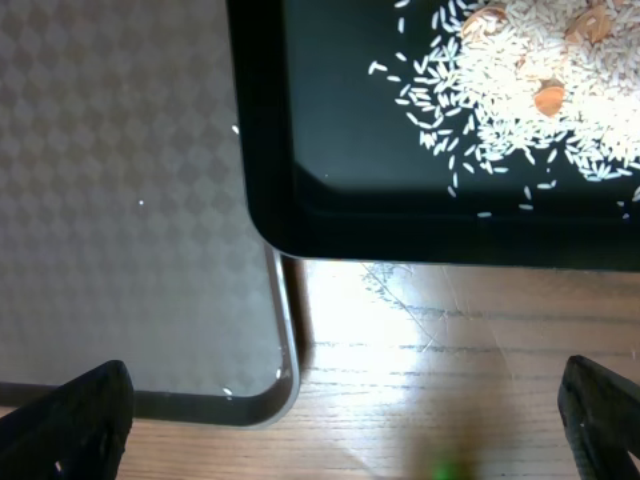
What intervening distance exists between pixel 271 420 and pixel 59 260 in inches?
6.71

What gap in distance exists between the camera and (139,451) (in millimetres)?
330

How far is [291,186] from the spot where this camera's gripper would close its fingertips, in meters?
0.146

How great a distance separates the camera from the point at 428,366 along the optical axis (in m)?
0.247

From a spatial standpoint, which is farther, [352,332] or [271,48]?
[352,332]

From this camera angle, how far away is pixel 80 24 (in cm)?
22.9

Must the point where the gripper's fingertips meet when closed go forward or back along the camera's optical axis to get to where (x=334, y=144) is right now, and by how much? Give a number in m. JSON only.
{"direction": "forward", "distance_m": 0.122}

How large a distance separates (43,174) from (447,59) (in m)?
0.239

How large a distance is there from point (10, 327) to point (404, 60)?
12.65 inches

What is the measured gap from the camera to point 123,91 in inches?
9.27

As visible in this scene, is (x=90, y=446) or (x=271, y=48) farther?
(x=271, y=48)

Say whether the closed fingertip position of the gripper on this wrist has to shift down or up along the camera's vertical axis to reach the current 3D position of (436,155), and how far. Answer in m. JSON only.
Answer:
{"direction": "up", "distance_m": 0.075}

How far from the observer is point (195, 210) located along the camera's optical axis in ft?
0.812

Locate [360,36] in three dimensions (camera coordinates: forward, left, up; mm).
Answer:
(198, -19, 94)

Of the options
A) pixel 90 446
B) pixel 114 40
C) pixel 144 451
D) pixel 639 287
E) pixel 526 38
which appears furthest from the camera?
pixel 144 451

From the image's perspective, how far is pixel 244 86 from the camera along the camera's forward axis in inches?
8.09

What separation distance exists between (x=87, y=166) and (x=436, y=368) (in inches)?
9.21

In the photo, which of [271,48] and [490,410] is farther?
[490,410]

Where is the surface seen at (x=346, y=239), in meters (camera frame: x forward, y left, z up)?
(0.213, -0.013, 0.000)

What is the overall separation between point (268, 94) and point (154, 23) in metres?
0.071

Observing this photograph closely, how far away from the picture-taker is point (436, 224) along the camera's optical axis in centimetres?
21.4

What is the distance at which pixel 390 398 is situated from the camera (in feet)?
0.854

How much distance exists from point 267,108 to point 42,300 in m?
0.214

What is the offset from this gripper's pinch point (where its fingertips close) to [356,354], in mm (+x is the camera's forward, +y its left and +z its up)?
(161, -18, -33)

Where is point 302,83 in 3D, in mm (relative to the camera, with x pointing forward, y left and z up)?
(211, 8, 76)

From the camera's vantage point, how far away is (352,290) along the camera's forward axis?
0.798 feet

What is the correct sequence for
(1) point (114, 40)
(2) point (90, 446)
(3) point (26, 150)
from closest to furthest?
(2) point (90, 446), (1) point (114, 40), (3) point (26, 150)
